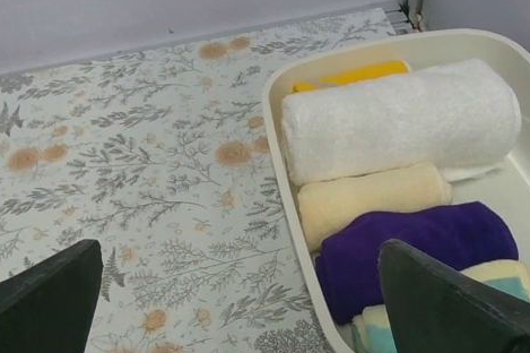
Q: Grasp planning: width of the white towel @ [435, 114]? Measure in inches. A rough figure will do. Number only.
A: 3
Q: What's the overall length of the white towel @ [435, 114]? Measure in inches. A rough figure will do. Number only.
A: 8
